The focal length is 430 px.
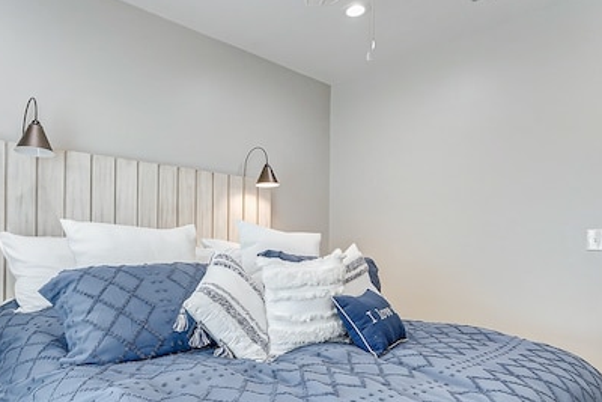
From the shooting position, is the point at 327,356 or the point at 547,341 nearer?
the point at 327,356

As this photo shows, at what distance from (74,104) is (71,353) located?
1.64 meters

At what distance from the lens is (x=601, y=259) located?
281cm

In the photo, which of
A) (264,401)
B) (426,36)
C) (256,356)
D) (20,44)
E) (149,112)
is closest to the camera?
(264,401)

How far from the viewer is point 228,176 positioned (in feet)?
10.4

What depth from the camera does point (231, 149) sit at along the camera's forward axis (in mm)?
3294

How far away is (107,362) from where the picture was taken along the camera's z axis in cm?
128

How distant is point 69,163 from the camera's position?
2279 mm

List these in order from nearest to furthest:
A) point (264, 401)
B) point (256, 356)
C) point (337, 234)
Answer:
point (264, 401) → point (256, 356) → point (337, 234)

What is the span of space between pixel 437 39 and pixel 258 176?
5.39 ft

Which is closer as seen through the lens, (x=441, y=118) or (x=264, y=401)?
(x=264, y=401)

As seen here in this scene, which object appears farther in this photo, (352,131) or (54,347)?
(352,131)

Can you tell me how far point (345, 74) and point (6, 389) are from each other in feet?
11.4

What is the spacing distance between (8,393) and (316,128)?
3299 millimetres

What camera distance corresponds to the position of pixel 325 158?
13.6 ft

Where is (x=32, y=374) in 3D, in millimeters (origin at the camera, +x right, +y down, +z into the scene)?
(-822, 528, 1190)

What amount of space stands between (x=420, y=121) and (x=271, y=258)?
2.16 meters

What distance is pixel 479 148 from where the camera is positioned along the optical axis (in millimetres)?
3324

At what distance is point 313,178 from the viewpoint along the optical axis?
4.00m

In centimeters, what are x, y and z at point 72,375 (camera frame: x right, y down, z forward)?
(-65, 49, 112)

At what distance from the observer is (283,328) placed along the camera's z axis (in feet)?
5.37

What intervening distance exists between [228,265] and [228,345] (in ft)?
1.14

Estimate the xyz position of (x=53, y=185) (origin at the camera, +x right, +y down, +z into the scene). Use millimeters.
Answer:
(-1332, -83, 2197)
